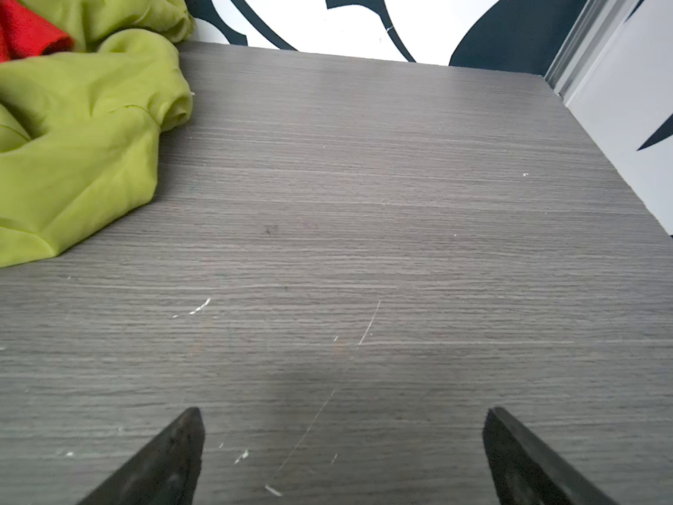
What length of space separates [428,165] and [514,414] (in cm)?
18.3

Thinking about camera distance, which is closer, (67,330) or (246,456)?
(246,456)

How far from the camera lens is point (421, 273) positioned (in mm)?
182

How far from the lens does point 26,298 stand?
0.514ft

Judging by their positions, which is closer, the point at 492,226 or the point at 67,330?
the point at 67,330

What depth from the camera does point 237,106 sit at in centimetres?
27.6

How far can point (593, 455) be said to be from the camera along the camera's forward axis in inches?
5.04

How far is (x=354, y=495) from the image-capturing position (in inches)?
4.55

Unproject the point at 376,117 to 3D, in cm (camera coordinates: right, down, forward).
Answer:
(4.0, -12.5, 28.7)

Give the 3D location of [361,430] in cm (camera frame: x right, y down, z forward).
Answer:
(1.2, 7.5, 12.9)

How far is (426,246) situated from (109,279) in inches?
7.46

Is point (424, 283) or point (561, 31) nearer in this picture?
point (424, 283)

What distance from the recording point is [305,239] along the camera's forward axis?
191mm

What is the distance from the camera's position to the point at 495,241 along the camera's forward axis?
20.4cm

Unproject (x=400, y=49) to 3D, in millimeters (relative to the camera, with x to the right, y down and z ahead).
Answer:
(85, -251, 381)

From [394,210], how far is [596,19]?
38.8 centimetres

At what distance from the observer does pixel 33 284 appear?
161 millimetres

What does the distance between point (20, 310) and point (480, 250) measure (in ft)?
0.868

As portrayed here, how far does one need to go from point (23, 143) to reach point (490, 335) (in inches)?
11.15

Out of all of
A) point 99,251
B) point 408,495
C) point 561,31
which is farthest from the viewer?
point 561,31

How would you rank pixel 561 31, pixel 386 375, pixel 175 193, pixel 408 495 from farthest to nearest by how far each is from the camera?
1. pixel 561 31
2. pixel 175 193
3. pixel 386 375
4. pixel 408 495

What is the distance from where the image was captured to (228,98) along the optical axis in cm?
28.4

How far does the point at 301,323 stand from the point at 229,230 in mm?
77
